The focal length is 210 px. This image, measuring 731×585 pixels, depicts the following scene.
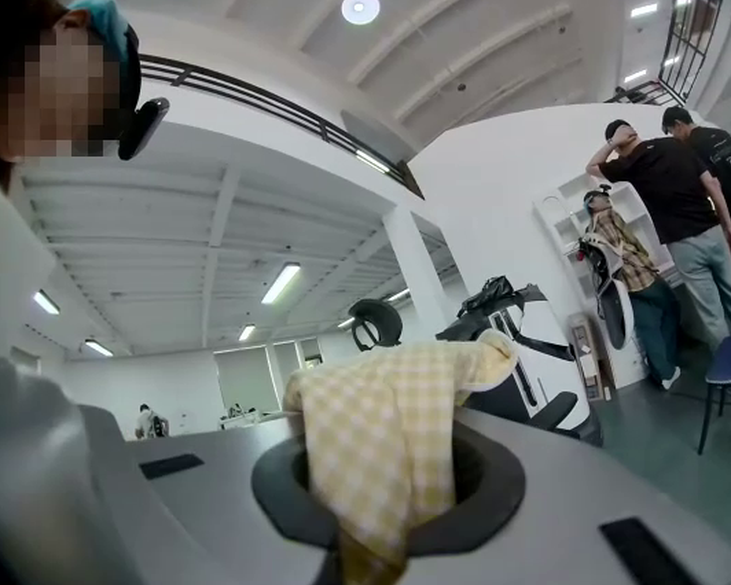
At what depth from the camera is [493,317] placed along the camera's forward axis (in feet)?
3.275

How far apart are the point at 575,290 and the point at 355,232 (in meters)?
2.657

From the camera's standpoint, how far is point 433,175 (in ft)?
8.967

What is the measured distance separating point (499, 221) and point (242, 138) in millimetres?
2538

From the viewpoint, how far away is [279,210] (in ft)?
6.548

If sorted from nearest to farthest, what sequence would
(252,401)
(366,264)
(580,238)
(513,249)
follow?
(580,238), (513,249), (366,264), (252,401)

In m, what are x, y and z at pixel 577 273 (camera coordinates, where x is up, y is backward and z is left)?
(0.184, -1.335, -1.928)

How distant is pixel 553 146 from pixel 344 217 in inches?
105.23

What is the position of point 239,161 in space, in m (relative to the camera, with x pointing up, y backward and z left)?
(0.832, -1.134, 0.825)

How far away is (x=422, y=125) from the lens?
4.412 meters

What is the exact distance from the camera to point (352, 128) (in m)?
3.375

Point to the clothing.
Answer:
(379,437)

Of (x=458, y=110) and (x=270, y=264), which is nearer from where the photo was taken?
(x=270, y=264)

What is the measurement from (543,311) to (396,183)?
2.060m

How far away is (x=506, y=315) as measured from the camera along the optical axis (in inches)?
37.60

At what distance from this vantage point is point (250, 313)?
413.9 centimetres

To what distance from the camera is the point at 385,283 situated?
16.318 ft

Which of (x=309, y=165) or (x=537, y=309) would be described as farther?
(x=309, y=165)
